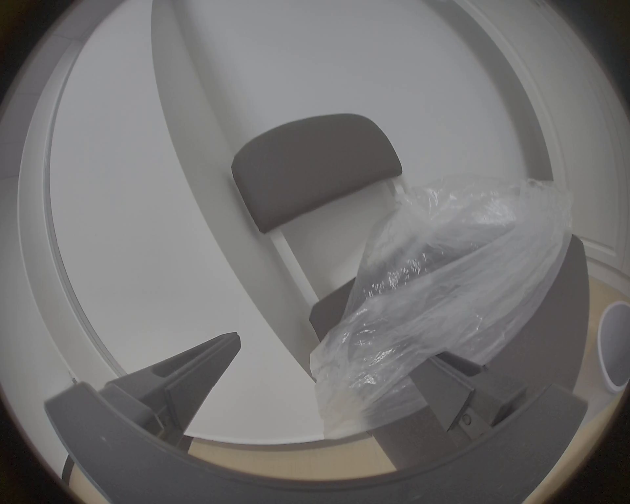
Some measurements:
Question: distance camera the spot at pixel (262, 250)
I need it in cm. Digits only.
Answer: 31.5

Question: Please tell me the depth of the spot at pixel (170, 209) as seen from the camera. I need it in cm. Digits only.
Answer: 17.2

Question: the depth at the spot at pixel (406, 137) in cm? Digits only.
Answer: 40.7

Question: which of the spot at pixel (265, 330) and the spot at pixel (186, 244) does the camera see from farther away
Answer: spot at pixel (265, 330)

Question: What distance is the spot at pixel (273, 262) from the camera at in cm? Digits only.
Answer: 33.6

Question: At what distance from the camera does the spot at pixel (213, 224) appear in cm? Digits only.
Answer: 19.4

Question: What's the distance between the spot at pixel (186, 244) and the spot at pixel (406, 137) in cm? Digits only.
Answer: 59.0

